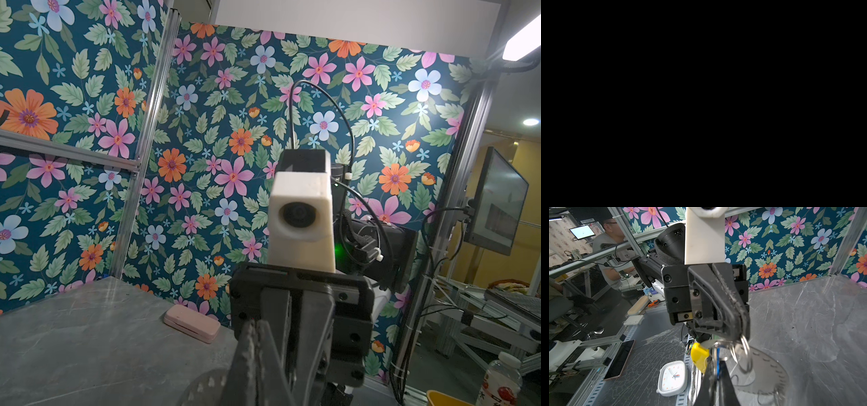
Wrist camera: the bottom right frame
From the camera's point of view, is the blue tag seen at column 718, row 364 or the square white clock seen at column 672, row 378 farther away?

the square white clock

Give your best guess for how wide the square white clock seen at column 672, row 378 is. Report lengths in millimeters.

102 millimeters

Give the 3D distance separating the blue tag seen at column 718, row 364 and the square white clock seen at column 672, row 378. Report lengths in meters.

0.391 meters

